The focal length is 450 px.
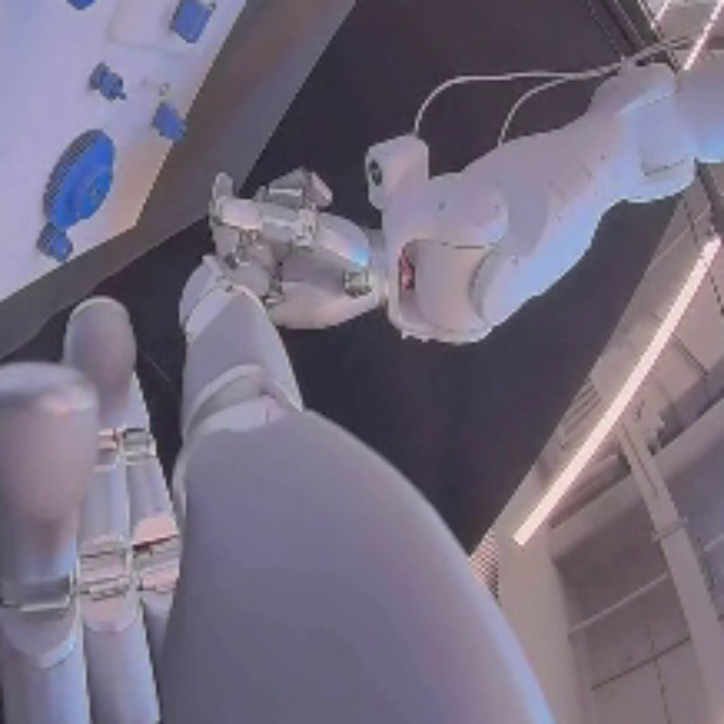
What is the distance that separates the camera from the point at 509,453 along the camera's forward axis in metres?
1.313

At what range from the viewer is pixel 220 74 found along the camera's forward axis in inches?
15.41

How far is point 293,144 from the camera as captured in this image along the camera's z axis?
31.96 inches

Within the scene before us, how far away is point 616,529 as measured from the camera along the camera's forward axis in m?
2.475

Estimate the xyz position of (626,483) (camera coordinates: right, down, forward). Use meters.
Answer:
(1.626, 0.508, 2.502)

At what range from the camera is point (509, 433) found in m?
1.296

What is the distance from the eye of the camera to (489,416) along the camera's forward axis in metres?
1.272

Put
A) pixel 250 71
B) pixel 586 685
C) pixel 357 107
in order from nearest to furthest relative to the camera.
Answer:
pixel 250 71
pixel 357 107
pixel 586 685

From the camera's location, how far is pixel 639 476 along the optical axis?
7.708ft

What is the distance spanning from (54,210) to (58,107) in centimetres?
6.2

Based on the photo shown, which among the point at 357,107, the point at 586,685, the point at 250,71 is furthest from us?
the point at 586,685

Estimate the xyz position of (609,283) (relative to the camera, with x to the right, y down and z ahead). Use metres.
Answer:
(0.748, -0.205, 1.286)

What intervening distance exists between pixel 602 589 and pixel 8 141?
3.044 meters

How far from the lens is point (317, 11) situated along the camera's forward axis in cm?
53.4

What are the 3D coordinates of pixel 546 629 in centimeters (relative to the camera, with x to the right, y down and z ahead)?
(105.9, 109.3, 219.7)

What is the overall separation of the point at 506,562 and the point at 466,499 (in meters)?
1.054

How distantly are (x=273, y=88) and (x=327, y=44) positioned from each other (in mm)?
167

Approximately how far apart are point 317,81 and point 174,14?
1.886 ft

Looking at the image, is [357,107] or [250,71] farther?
[357,107]

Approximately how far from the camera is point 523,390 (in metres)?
1.277

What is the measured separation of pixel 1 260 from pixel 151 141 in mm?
164
